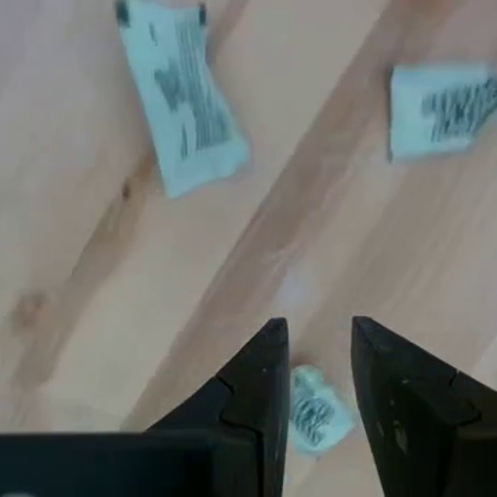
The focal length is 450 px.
| Wrist-cam up/down from the gripper's centerline toward the sachet at (x=316, y=416) | Down. |
| end effector to the sachet at (x=316, y=416) axial | 3 inches. |
